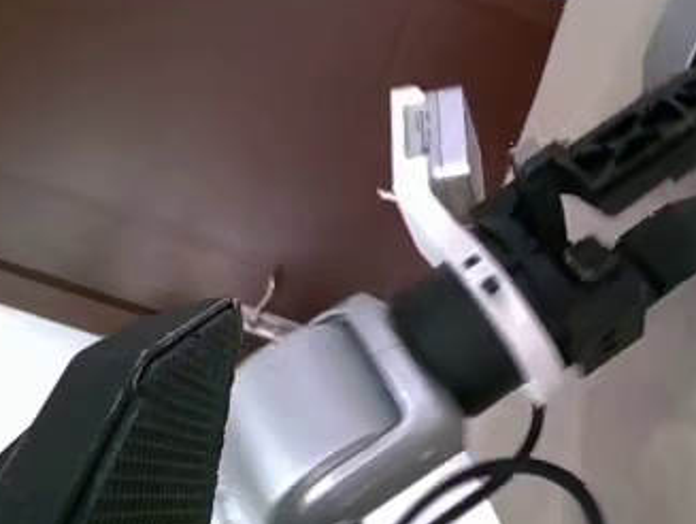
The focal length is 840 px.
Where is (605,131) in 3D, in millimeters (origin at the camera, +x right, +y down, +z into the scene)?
(83, -42, 264)

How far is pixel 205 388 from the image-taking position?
9.0cm

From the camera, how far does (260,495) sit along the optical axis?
239 millimetres

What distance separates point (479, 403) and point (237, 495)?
0.252 feet

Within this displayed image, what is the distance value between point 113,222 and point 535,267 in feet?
2.80

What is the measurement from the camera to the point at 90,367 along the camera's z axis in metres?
0.08

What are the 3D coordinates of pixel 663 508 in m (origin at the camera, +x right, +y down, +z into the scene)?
(0.108, 0.084, 0.279)

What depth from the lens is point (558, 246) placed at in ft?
0.83

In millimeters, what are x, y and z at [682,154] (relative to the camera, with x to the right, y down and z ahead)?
(108, -35, 262)

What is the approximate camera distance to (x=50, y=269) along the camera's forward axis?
3.414 ft

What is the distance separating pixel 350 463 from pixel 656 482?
12.1 cm

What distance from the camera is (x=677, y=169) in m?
0.27

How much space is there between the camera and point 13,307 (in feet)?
3.43

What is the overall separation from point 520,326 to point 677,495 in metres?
0.09

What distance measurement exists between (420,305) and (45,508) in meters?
0.20

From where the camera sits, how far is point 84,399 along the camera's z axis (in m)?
0.07

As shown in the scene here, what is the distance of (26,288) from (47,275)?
29 mm

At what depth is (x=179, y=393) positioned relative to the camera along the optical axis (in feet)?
0.27
